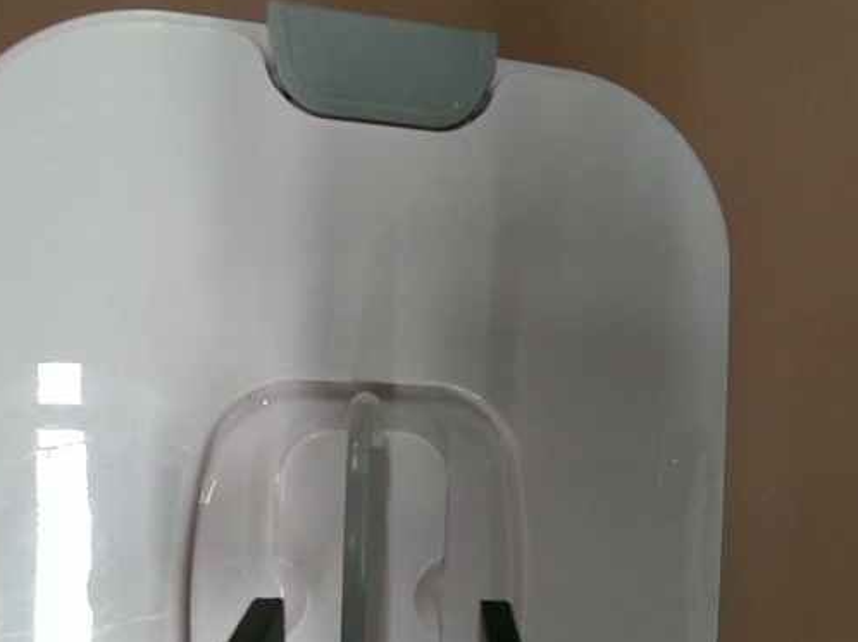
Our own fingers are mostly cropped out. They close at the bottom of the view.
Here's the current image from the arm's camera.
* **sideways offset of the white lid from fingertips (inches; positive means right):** -0.8
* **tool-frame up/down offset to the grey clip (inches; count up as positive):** +5.9
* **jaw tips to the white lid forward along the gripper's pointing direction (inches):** 1.4
